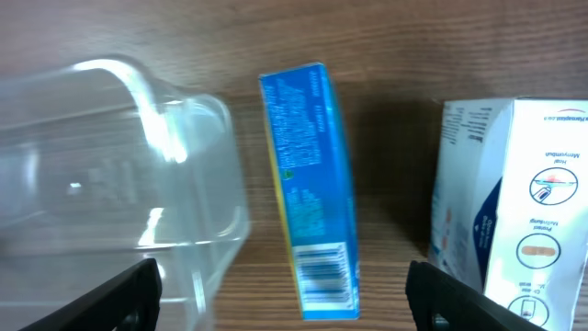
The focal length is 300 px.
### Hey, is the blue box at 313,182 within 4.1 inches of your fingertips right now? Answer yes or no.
yes

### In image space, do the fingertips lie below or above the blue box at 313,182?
below

